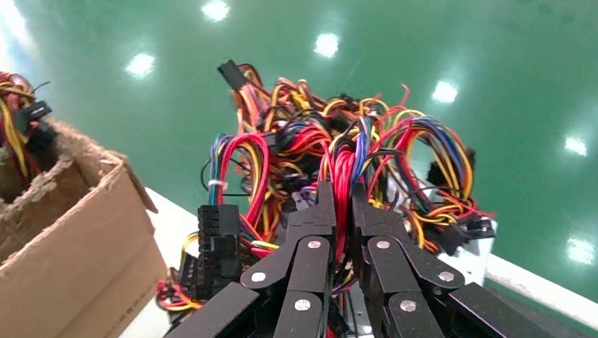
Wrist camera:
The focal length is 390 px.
**Question:** Estimate how far from the lens point <31, 175> is. A rough figure will do.
**Answer:** 0.49 m

**Question:** Estimate how far from the lens point <568, 300> is. A rough figure will do.
**Answer:** 0.39 m

**Question:** Estimate how far from the lens point <80, 225> is. A rough figure will do.
**Answer:** 0.40 m

